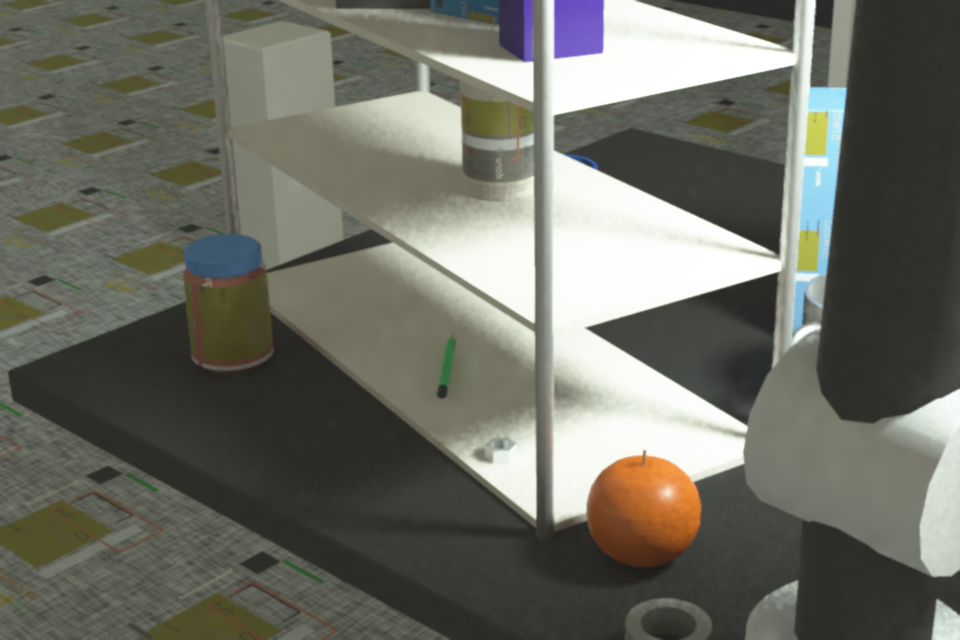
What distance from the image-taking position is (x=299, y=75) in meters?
2.599

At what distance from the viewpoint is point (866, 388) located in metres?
0.753

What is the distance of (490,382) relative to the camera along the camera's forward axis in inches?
47.08

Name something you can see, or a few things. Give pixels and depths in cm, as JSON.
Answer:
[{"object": "jar", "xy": [227, 303], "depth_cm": 120.2}]

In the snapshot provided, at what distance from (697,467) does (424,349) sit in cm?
27.6

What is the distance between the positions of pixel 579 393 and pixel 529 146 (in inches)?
7.47

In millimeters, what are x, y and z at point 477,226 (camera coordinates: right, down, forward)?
(-2, -67, 1108)

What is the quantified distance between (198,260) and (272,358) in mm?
110

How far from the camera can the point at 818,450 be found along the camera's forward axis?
0.771 meters

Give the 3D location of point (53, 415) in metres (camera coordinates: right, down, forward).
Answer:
(-0.334, 0.075, 1.219)

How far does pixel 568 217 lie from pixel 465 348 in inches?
7.07

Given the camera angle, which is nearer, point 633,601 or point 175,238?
point 633,601

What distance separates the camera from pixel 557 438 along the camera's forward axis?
3.654ft

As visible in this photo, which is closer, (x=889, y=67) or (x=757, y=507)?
(x=889, y=67)

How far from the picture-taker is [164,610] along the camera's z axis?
6.476ft

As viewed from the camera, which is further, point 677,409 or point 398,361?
point 398,361

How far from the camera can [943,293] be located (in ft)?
2.392

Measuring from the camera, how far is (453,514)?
1035mm
